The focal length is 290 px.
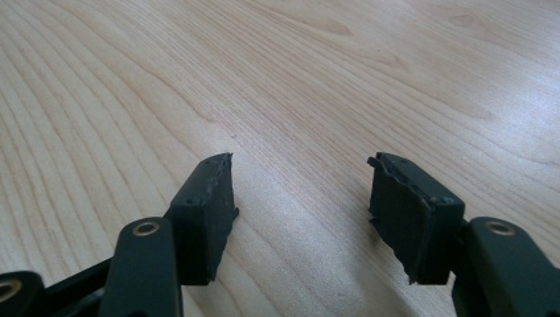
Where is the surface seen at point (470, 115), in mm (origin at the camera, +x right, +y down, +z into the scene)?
(88, -20, 131)

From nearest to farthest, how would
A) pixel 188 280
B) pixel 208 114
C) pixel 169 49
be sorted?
pixel 188 280 < pixel 208 114 < pixel 169 49

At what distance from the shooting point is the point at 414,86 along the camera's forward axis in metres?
0.141

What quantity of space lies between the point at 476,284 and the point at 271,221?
2.53 inches

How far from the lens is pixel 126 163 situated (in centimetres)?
12.0

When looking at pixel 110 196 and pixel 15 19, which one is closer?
pixel 110 196

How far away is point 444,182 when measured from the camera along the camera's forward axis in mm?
114

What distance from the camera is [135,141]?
125 mm

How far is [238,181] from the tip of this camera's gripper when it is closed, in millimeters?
25

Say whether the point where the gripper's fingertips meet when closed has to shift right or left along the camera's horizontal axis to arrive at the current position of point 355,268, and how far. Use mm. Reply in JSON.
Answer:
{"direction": "right", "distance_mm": 17}

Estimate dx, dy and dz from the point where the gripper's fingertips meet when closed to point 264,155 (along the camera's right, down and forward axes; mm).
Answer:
(-15, -8, 9)

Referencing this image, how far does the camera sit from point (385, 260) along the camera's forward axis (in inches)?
3.87

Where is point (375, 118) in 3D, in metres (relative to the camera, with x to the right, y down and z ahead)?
(0.044, -0.018, 0.131)

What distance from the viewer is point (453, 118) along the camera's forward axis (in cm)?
13.1

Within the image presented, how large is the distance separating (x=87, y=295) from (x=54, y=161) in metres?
0.085

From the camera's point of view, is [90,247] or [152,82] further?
[152,82]

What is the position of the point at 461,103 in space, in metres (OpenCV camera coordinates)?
(0.086, -0.026, 0.135)

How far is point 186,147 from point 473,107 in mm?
133

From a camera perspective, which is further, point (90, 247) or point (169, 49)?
point (169, 49)

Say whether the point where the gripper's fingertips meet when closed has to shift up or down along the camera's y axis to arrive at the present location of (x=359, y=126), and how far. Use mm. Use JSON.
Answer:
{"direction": "up", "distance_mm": 21}

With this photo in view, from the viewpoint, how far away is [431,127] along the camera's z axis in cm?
12.8

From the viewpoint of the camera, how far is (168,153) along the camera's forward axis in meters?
0.122

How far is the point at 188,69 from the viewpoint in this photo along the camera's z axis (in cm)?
14.8

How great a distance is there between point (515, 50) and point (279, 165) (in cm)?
14.7

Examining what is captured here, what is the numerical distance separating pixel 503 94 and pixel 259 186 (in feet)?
0.416

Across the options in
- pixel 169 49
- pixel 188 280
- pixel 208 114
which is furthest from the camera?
pixel 169 49

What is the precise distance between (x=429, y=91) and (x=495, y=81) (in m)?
0.036
